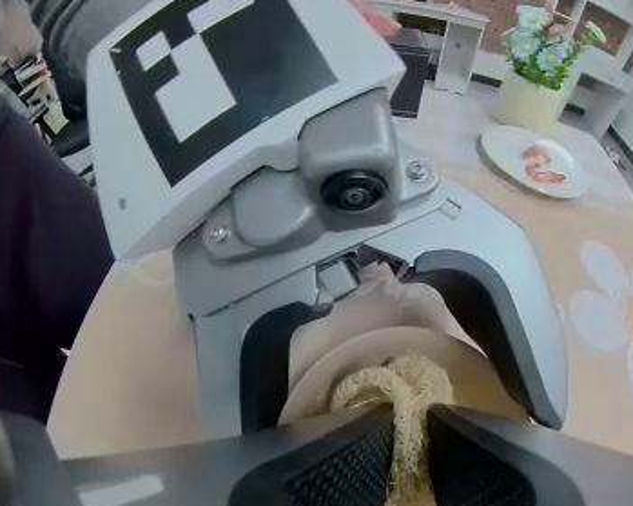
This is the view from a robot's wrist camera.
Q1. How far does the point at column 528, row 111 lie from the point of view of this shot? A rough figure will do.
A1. 30 centimetres

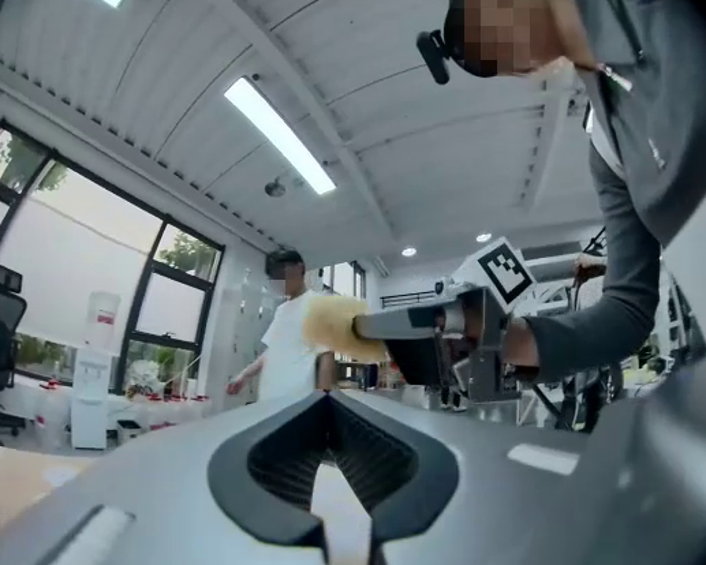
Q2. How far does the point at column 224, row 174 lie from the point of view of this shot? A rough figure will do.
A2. 199 centimetres

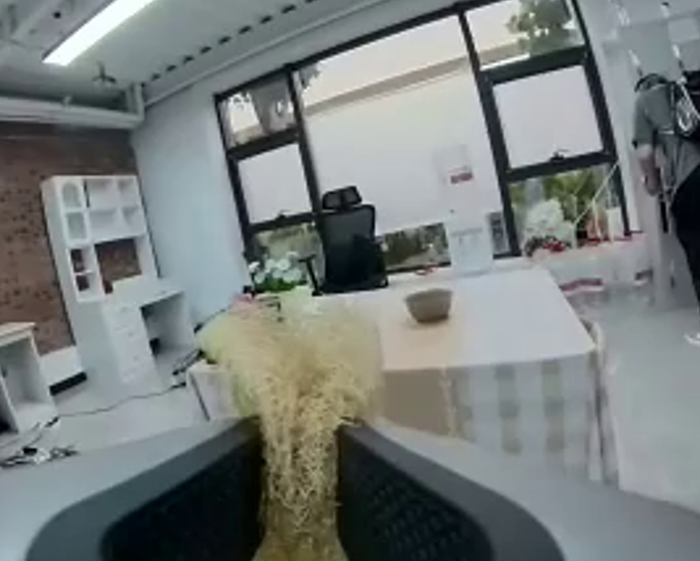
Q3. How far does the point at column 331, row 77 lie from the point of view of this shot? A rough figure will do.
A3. 347 centimetres

